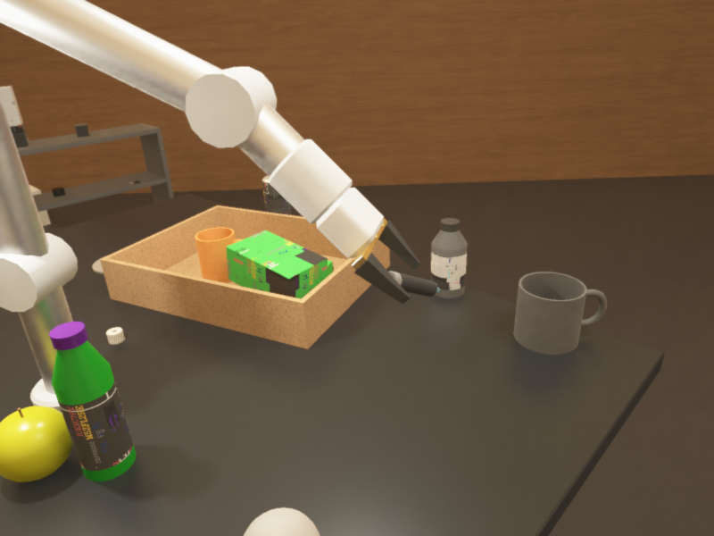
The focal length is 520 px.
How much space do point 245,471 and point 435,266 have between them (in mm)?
446

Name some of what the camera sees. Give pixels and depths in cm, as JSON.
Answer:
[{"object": "mug", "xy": [550, 316], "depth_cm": 68.2}, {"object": "bottle", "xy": [90, 405], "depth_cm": 49.9}, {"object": "marker", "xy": [416, 284], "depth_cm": 50.2}]

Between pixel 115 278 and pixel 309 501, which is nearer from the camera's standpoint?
pixel 309 501

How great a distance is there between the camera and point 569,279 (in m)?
0.731

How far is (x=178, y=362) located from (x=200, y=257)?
0.250 meters

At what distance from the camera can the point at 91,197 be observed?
189.2 cm

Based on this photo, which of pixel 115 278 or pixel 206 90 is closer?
pixel 206 90

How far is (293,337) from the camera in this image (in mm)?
744

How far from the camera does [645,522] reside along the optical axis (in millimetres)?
1259

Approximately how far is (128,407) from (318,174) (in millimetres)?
394

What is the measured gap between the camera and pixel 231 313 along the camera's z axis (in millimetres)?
782

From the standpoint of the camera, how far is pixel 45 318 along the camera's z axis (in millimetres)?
574

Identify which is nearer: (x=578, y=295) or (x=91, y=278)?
(x=578, y=295)

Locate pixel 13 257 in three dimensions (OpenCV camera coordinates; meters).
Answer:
(-0.352, -0.011, 0.534)

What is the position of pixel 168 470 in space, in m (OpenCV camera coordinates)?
(-0.198, 0.212, 0.547)

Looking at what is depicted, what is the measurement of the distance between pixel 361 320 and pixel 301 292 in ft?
0.342

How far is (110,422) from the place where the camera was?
1.704ft

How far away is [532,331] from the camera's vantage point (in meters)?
0.704
